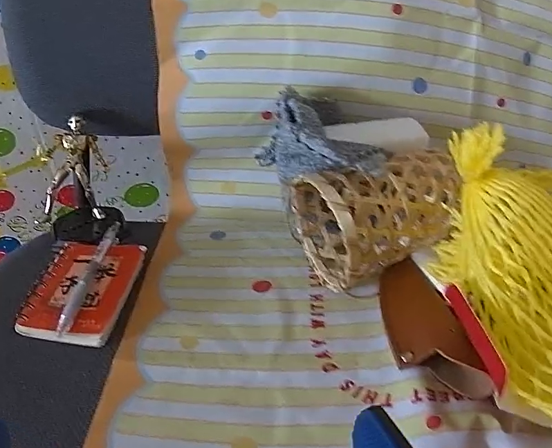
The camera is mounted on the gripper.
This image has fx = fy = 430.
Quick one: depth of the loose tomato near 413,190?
I can't spot any loose tomato.
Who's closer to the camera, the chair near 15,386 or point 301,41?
The chair near 15,386
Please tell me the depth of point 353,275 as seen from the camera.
28.4 centimeters
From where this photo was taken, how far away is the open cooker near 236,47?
I can't tell, because I don't see any open cooker.
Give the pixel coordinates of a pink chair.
This image doesn't seem to have a pink chair in it.
